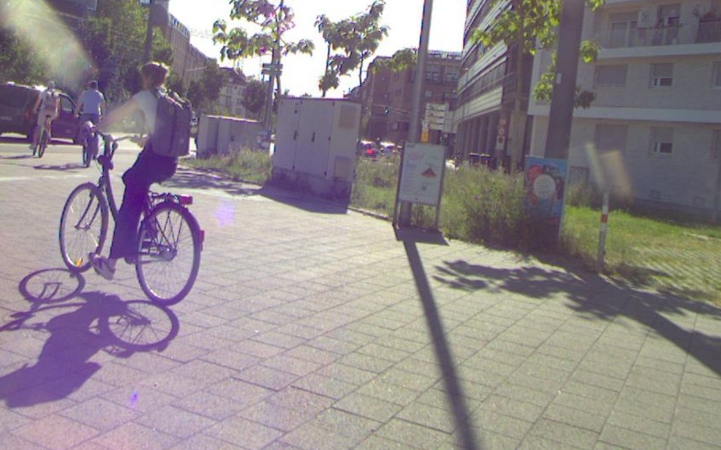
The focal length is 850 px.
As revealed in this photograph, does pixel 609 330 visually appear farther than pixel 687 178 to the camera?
No

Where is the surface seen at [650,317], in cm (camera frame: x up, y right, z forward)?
(-76, 252, 814)

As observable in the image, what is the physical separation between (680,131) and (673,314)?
37.0m

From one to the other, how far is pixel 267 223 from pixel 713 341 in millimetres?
5883

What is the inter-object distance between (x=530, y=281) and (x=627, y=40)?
38233 millimetres

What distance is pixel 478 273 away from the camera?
9557mm

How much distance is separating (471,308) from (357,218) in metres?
6.49

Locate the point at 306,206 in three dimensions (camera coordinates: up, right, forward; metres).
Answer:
(0.32, -0.96, 14.80)

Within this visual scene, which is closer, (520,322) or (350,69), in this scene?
(520,322)

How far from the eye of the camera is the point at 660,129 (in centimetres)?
4429

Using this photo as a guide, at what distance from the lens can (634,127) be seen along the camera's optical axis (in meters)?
45.4

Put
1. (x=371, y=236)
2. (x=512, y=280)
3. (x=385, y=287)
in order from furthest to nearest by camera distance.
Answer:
(x=371, y=236)
(x=512, y=280)
(x=385, y=287)

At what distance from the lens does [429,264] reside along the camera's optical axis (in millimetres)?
9697

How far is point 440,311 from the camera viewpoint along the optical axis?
7.09 meters

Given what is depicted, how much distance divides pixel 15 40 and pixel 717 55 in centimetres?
3138

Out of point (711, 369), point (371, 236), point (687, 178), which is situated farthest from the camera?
point (687, 178)

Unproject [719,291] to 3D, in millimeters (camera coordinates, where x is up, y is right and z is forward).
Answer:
(-680, 4039, 10582)

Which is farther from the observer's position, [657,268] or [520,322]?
[657,268]

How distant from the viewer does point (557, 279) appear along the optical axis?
9803mm

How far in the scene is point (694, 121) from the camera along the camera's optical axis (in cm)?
4166

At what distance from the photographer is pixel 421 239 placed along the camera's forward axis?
39.1 ft

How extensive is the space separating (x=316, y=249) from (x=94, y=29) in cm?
3876

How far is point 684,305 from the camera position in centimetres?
911
